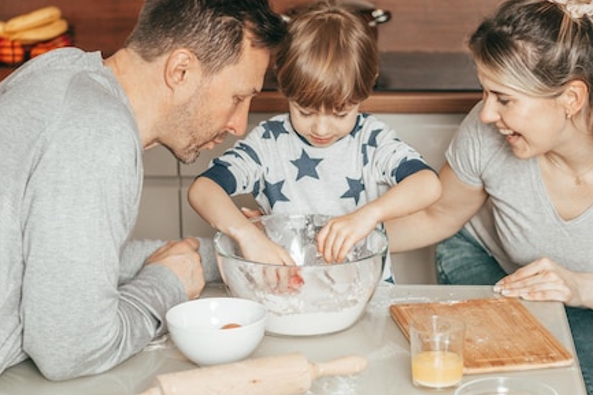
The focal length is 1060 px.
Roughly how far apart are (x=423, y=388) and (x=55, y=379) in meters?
0.46

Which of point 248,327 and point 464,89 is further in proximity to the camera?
point 464,89

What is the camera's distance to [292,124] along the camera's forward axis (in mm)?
2099

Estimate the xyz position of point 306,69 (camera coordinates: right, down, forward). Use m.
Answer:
(0.02, -0.23, 1.91)

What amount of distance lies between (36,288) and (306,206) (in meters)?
0.89

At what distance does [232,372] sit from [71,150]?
13.1 inches

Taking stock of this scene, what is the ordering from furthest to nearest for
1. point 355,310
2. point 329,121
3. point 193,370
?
point 329,121 > point 355,310 > point 193,370

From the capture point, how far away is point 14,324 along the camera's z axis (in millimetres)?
1334

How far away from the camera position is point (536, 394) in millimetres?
1258

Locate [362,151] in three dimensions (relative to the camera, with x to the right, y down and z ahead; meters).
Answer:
(0.13, -0.09, 2.09)

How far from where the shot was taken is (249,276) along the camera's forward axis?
1.50m

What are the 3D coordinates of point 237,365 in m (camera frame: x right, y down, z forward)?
(-0.07, 0.20, 1.27)

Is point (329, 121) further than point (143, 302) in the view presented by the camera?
Yes

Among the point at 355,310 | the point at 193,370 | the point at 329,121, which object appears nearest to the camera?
the point at 193,370

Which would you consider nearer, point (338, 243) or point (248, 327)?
point (248, 327)

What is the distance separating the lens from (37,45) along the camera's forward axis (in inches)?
119

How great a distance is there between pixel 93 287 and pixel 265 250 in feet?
1.27

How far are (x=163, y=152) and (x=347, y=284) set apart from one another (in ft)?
4.11

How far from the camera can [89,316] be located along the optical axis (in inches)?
51.0

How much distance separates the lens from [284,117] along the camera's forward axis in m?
2.14

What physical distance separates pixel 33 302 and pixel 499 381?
0.57m

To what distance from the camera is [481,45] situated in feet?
6.23

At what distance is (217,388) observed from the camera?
1226 mm
